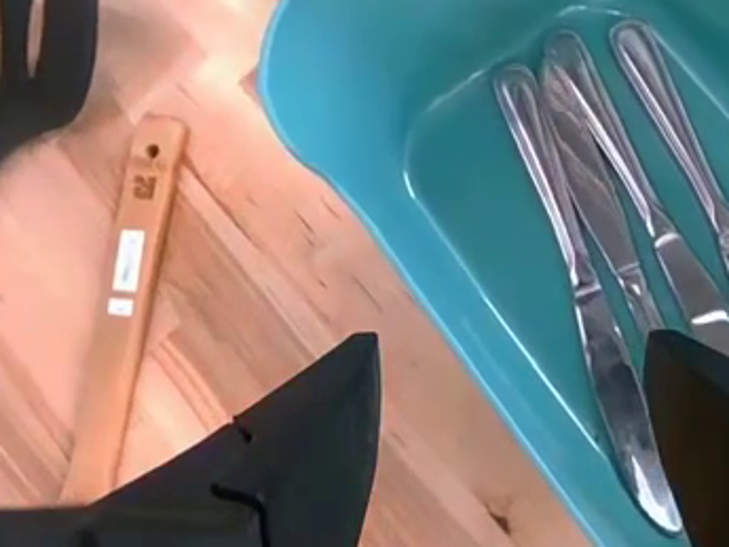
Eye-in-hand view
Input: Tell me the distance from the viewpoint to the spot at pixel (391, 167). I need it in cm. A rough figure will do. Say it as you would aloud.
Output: Thirty-one centimetres.
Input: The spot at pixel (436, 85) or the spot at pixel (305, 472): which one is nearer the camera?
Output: The spot at pixel (305, 472).
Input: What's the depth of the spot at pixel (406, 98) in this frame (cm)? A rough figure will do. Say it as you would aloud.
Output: Thirty-one centimetres.
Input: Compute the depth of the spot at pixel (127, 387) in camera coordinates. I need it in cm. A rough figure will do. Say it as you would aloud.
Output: Thirty-four centimetres.
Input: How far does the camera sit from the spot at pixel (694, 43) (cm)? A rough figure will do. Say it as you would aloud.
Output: Twenty-nine centimetres.
